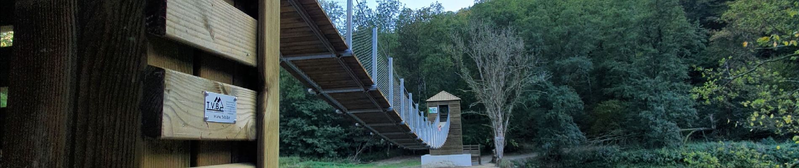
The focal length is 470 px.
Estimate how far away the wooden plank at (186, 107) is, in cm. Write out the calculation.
Edge pixels: (142, 102), (256, 106)
Real size ≈ 17.1 cm
Size in pixels = √((256 − 142)² + (106 − 102)²) = 114 px
Depth = focal length × real size ÷ size in pixels = 470 × 17.1 ÷ 114 = 70.5 cm
